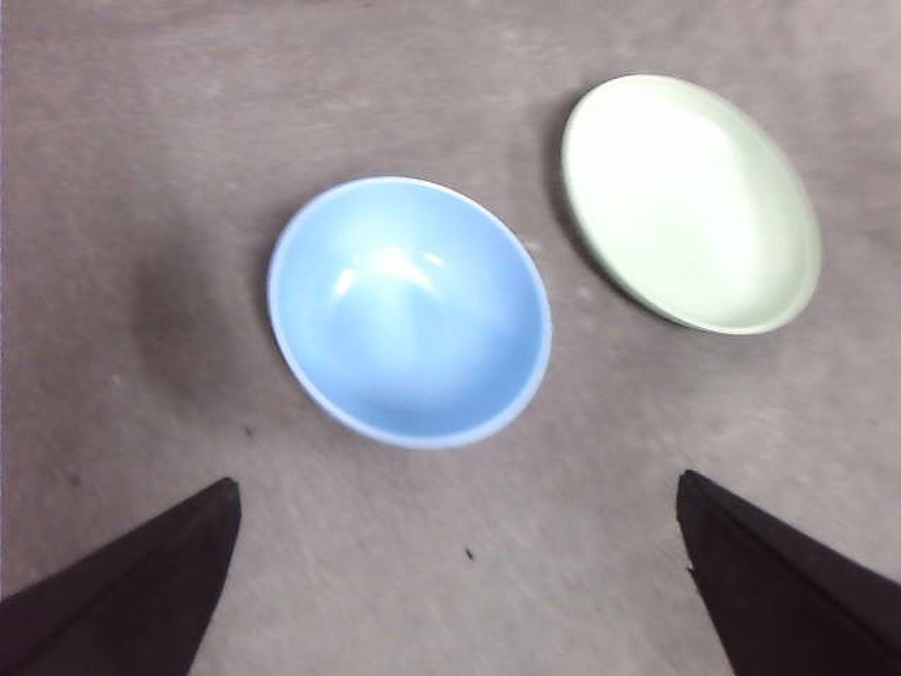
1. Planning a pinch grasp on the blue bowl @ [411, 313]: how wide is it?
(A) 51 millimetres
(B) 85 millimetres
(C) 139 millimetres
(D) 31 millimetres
(C)
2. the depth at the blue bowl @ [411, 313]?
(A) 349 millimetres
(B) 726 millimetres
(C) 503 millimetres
(A)
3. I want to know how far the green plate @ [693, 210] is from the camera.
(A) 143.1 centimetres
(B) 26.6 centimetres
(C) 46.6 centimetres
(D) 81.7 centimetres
(C)
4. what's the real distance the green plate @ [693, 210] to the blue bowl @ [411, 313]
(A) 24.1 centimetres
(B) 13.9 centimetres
(A)
